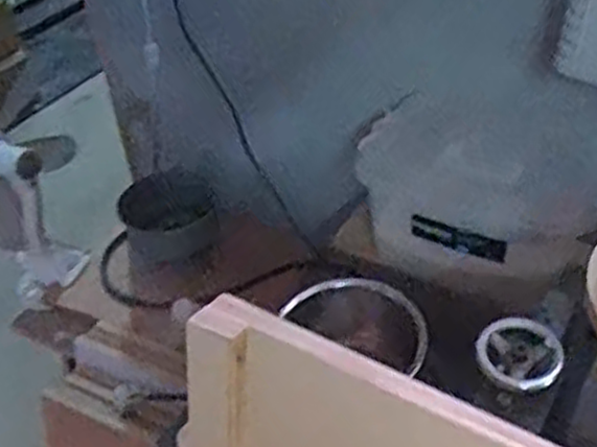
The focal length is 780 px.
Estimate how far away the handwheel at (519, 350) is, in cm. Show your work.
Edges: (474, 355), (564, 355)
True size: about 7.5 cm
Size in pixels = 564 - 474 = 90 px
Distance = focal length * true size / size in pixels = 780 * 7.5 / 90 = 65.0 cm
